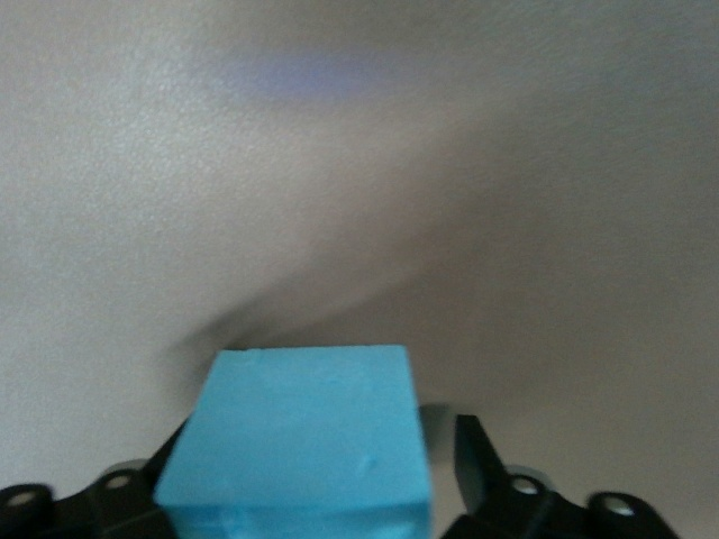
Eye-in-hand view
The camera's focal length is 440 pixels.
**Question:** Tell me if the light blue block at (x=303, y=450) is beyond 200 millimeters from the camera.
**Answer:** no

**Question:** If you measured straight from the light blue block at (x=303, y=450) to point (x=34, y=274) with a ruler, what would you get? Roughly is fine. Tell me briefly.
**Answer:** 102 millimeters or so.

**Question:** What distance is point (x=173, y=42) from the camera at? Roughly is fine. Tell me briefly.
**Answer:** I'd estimate 108 millimeters.

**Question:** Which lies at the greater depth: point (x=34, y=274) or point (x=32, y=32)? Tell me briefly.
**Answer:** Point (x=34, y=274) is further away.

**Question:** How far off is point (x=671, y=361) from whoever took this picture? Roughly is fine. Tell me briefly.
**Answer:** 151 millimeters.

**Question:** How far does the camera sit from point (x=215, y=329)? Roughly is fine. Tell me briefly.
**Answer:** I'd say 143 millimeters.

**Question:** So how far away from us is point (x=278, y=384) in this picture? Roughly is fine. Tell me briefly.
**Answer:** Roughly 128 millimeters from the viewpoint.

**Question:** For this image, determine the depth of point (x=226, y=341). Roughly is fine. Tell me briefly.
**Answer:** The camera is 145 millimeters from point (x=226, y=341).

